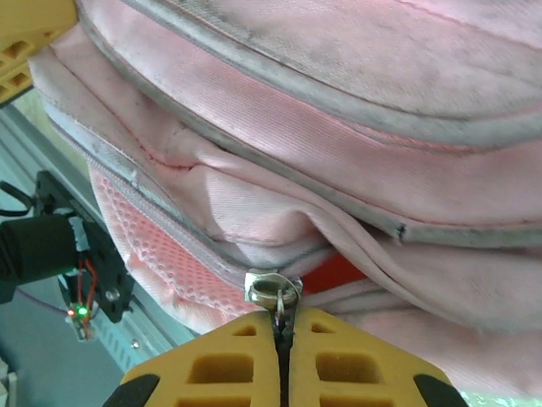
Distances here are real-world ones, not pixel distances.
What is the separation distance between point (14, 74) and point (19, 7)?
0.087 ft

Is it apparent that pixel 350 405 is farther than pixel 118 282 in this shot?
No

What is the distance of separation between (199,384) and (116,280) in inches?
13.70

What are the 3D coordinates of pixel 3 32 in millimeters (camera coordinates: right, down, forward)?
(-100, -64, 145)

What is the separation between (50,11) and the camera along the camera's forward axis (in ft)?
0.528

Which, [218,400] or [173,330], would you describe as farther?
[173,330]

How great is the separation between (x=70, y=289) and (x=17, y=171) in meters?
0.204

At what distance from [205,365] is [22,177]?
540 mm

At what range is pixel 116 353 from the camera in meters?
0.408

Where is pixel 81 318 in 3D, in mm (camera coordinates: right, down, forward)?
(-200, 121, 417)

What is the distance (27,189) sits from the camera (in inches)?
19.85

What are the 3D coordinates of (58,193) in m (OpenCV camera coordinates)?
(-0.235, -0.011, 0.435)

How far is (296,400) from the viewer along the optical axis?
0.058 meters

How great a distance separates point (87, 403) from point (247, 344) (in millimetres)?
508

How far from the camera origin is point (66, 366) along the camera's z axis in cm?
50.6

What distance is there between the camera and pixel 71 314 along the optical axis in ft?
1.389

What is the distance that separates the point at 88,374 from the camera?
0.467m

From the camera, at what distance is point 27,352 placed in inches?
23.01

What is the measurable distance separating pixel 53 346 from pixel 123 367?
0.181 m

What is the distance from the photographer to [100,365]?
442 mm
